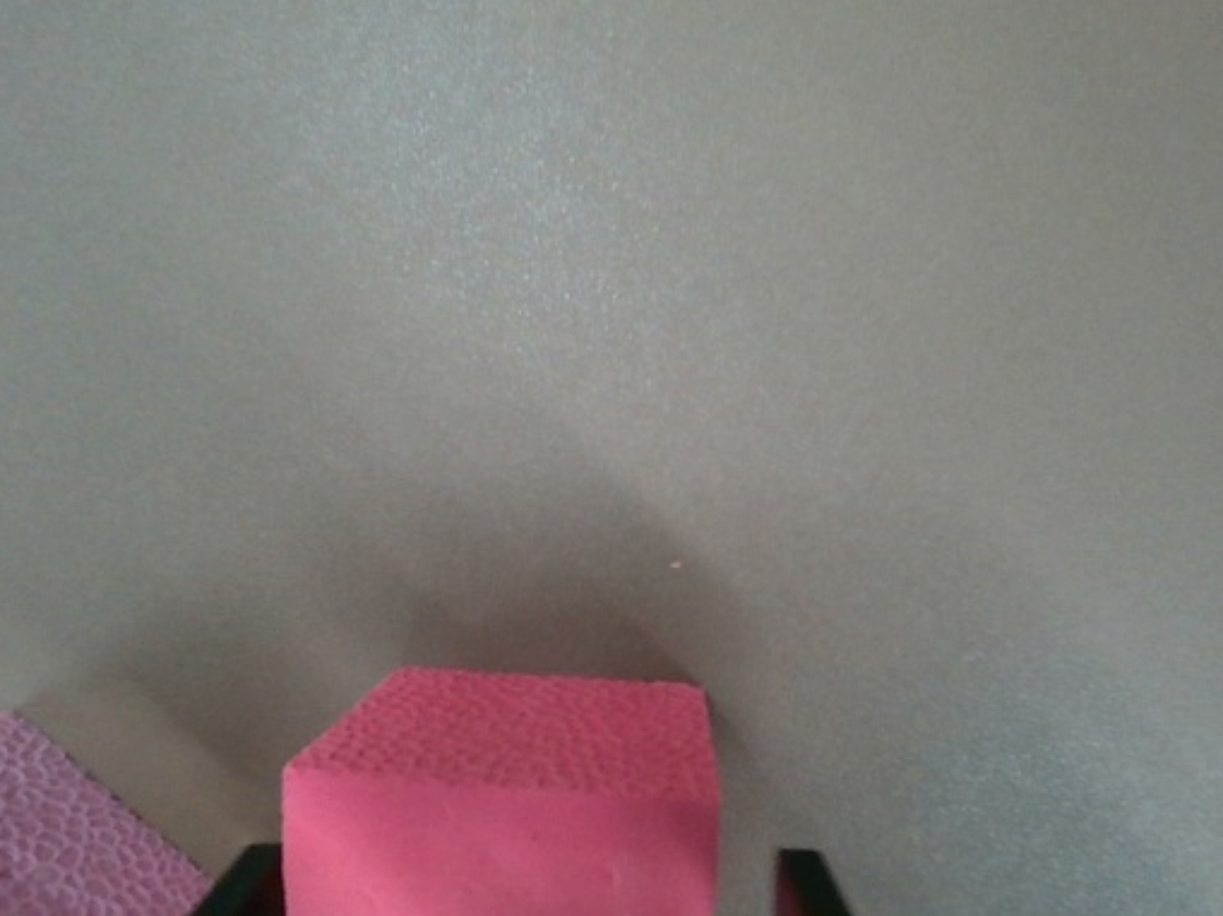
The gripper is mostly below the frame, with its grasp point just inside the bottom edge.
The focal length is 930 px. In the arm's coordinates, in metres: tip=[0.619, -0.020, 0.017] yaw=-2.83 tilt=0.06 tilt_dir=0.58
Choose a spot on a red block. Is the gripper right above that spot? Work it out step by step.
Red block: pixel (498, 897)
Going straight down, the gripper lands at: (533, 910)
Error right in the picture: about 0.000 m
Error up in the picture: about 0.020 m
Picture right, in the arm's axes = (cos(yaw), sin(yaw)) = (cos(-2.83), sin(-2.83)) = (-0.952, -0.307)
Picture up, in the arm's axes = (-sin(yaw), cos(yaw)) = (0.307, -0.952)
Move = error right * picture right + error up * picture up = 0.000 * (-0.952, -0.307) + 0.020 * (0.307, -0.952) = (0.006, -0.019) m
Target = tip + move = (0.619, -0.020) + (0.006, -0.019) = (0.625, -0.039) m
Length of the move = sqrt(0.006^2 + (-0.019)^2) = 0.01992 m
Lined up (within 0.02 m)? 0.01992 < 0.02, so yes
